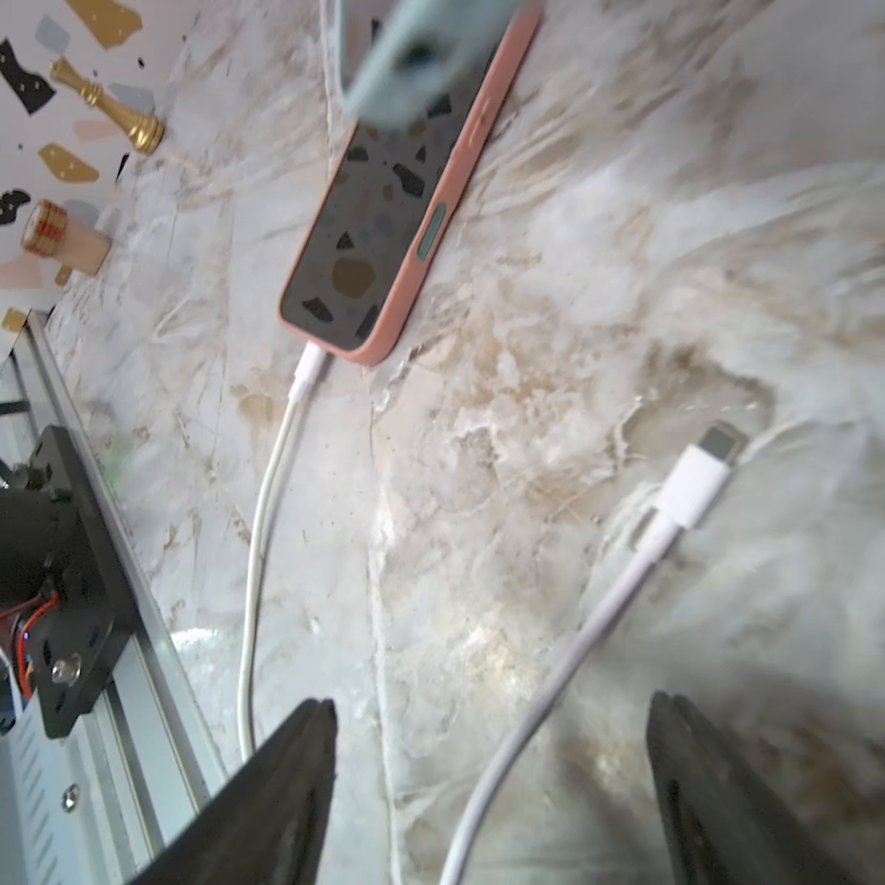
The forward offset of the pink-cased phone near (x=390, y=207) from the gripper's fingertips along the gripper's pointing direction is 14.4 centimetres.
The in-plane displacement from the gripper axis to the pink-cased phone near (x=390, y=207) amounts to 4.3 centimetres to the left and 7.7 centimetres up.
